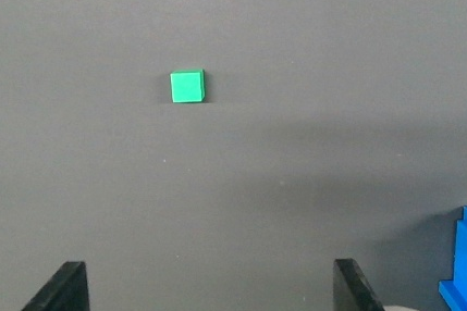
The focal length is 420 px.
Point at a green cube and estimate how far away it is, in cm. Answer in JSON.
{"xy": [187, 86], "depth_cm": 51.5}
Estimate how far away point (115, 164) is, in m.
0.57
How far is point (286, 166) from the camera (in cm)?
56.2
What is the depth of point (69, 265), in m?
0.14
